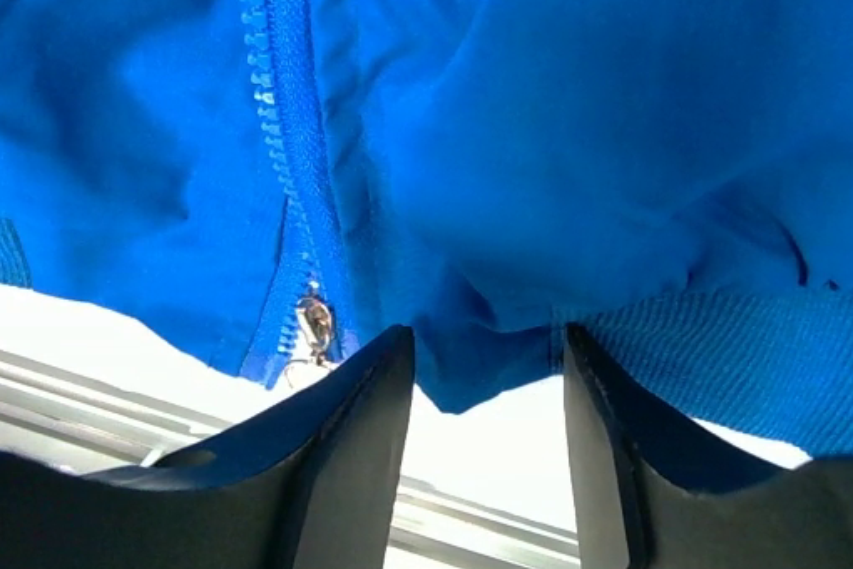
(1) In image pixels, stepping by dx = x of the blue hem @ (484, 362) minus x of the slider @ (316, 325) moves you which way, left or right?
Options: left | right
Solution: right
(2) In the camera image, with column numbers increasing leftward, does the slider @ (316, 325) have a smaller or larger column number than the gripper?
Options: smaller | larger
Solution: larger
